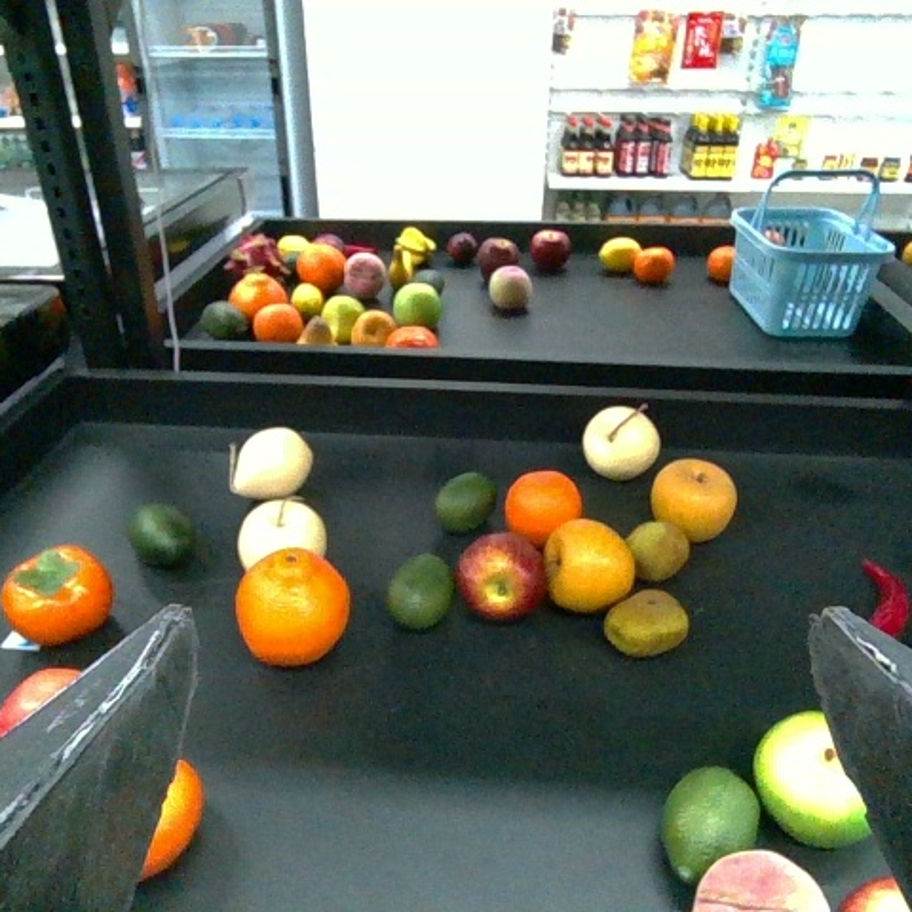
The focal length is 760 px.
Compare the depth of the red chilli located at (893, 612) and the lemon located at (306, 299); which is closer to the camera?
the red chilli
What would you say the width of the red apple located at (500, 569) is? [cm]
8.2 cm
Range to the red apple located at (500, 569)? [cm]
68.7 cm
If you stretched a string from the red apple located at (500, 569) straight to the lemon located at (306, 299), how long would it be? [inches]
39.5 in
